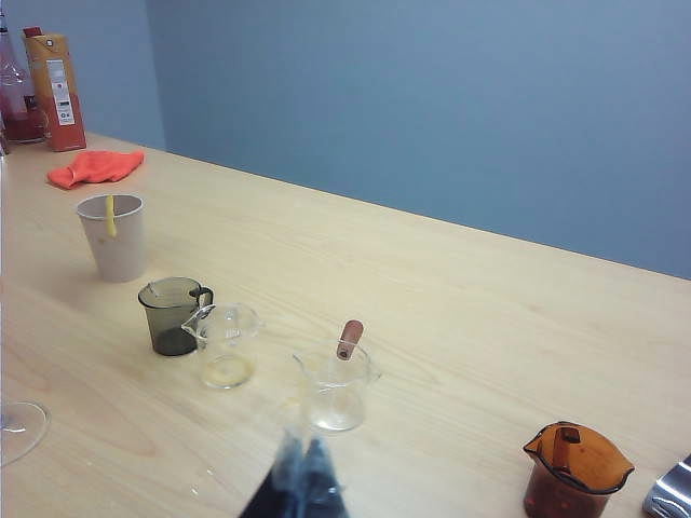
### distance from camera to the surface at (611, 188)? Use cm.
The depth is 162.4 centimetres.

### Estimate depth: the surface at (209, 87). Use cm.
Depth: 239.7 centimetres.

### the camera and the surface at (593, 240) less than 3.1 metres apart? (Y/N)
Y

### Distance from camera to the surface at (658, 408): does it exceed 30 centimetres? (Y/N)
Y

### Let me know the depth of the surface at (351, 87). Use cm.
Depth: 196.9 centimetres.

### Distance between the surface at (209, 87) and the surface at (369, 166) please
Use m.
~0.946 metres

